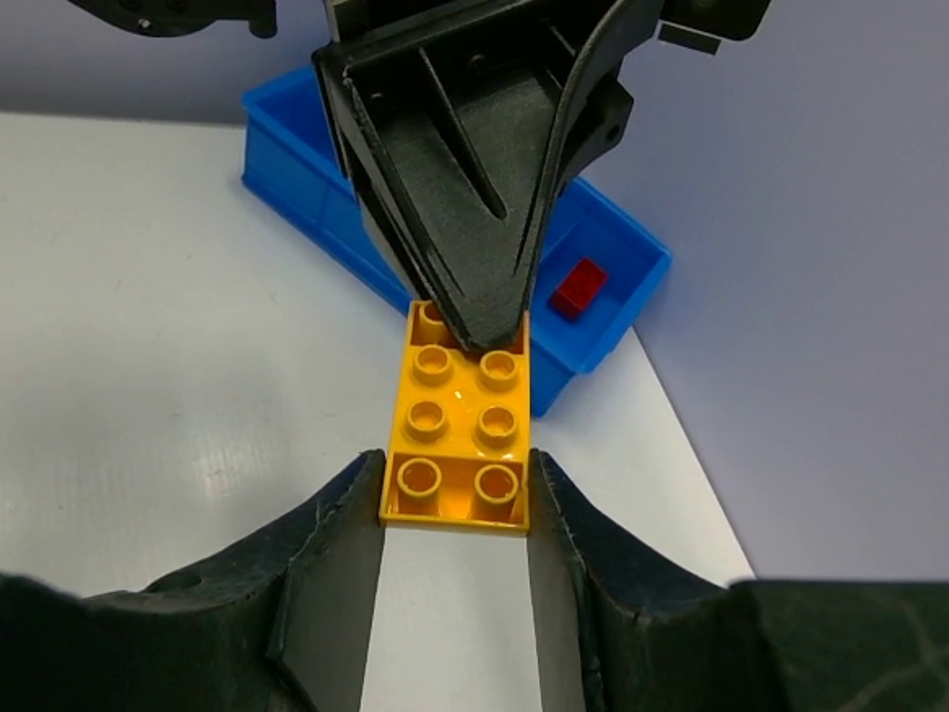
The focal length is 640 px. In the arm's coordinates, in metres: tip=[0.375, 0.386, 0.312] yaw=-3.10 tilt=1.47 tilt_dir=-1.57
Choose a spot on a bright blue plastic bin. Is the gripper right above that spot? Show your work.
Bright blue plastic bin: pixel (293, 171)
Where the gripper would land: (454, 465)
Offset right in the image ≈ -0.068 m
Offset up in the image ≈ 0.358 m
Image right, in the arm's axes = (cos(yaw), sin(yaw)) = (cos(-3.10), sin(-3.10)) = (-0.999, -0.042)
Image up, in the arm's axes = (-sin(yaw), cos(yaw)) = (0.042, -0.999)
Move = offset right × image right + offset up × image up = -0.068 × (-0.999, -0.042) + 0.358 × (0.042, -0.999) = (0.083, -0.355) m
New position = tip + move = (0.375, 0.386) + (0.083, -0.355) = (0.458, 0.031) m
Distance to move = √(0.083² + (-0.355)²) = 0.365 m
Lined up (within 0.02 m)? 0.365 ≥ 0.02, so no
